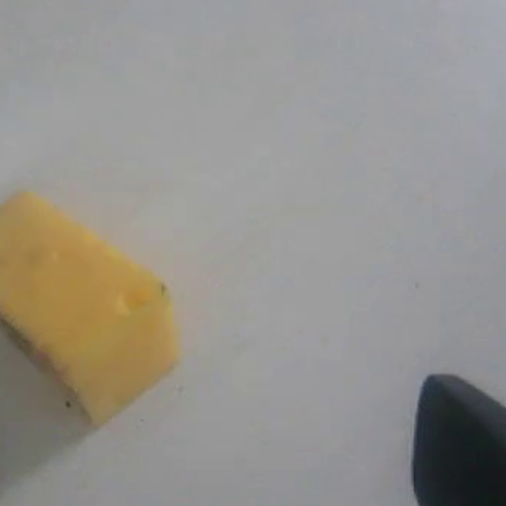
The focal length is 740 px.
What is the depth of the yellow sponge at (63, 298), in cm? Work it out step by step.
True span ≈ 3.2 cm
Endpoints: (22, 339), (116, 249)
Span in pixels = √((116 − 22)² + (339 − 249)²) = 130 px
Depth = focal length × true span ÷ span in pixels = 740 × 3.2 ÷ 130 = 18.2 cm
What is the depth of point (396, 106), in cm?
26.4
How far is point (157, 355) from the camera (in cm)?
20.8
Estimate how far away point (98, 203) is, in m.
0.234
